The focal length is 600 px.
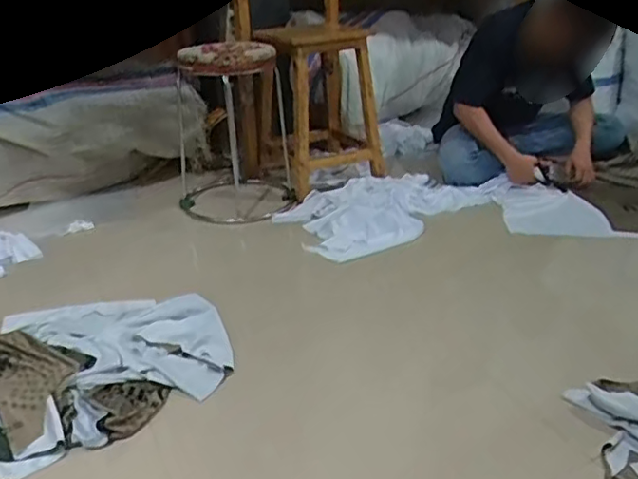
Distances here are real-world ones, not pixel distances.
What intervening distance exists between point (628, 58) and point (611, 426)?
1.046m

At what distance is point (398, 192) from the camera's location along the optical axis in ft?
5.642

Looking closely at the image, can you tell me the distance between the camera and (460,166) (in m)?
1.705

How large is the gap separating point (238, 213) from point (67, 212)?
50.7 cm

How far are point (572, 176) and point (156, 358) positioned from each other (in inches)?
44.92

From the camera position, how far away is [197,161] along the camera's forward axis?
1869 mm

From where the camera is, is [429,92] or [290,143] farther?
[429,92]

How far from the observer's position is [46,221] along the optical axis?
5.489 feet

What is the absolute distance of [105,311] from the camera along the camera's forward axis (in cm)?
130.7

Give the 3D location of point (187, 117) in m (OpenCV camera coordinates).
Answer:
(-0.387, -0.359, 1.780)

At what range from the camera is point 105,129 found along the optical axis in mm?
1677

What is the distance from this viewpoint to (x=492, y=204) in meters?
1.675

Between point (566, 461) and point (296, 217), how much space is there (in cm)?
91.9

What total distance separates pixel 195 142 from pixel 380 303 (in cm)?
77.5

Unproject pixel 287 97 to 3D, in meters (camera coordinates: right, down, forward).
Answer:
(-0.086, -0.385, 1.637)

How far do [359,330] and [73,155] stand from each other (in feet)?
3.027

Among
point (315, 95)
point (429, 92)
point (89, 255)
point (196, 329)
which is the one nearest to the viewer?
point (196, 329)

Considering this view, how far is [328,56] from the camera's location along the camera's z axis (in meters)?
1.772

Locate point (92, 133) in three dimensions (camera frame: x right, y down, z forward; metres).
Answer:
(-0.625, -0.292, 1.669)

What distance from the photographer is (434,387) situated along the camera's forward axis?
1379mm

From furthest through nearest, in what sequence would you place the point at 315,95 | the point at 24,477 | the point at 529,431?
the point at 315,95 > the point at 529,431 > the point at 24,477

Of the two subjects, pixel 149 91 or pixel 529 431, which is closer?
pixel 529 431

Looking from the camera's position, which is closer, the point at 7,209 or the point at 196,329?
the point at 196,329
